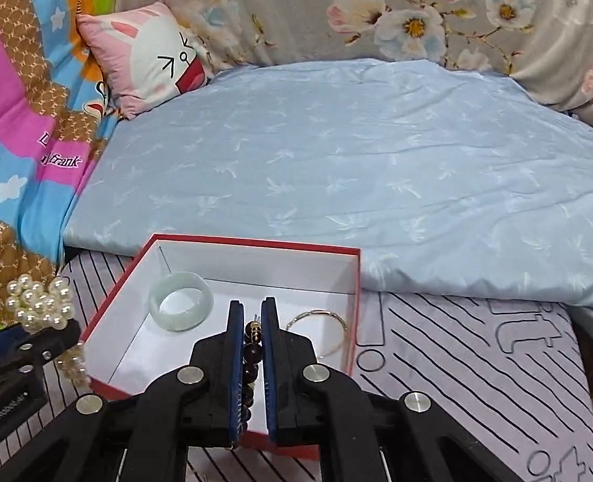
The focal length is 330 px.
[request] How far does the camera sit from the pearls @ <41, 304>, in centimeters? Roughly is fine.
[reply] 14 centimeters
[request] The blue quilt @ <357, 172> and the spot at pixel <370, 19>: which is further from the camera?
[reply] the spot at pixel <370, 19>
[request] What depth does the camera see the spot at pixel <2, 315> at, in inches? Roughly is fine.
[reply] 13 inches
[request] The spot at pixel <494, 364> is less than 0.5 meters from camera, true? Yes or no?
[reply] yes
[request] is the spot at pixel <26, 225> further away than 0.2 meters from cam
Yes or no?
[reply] yes
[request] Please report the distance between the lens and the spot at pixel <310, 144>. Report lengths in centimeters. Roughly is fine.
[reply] 55 centimeters
